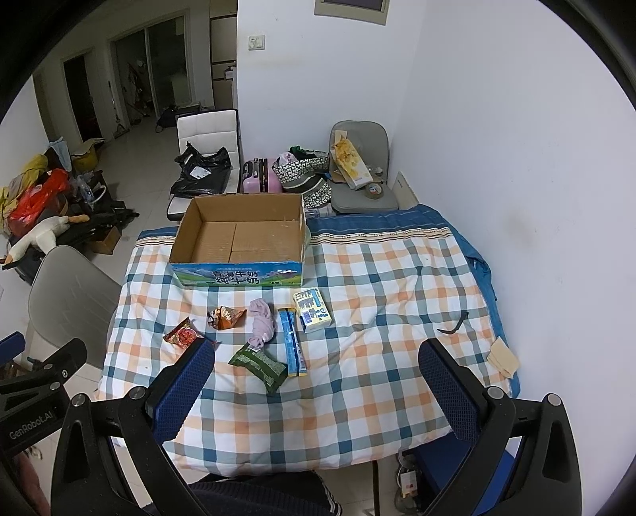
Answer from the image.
Query: Depth estimate for the long blue packet at <291, 341>, please.
Result: About 46 centimeters.
Query: From where the camera sits, does the spot at pixel <445, 378> lie nearer than the spot at pixel <291, 220>? Return a boolean.
Result: True
Query: The spot at pixel <398, 436> and the spot at pixel <435, 185>: which is further from the camera?
Result: The spot at pixel <435, 185>.
Query: What depth would a depth sensor at the camera report for the spot at pixel <371, 288>?
Result: About 54 centimeters.
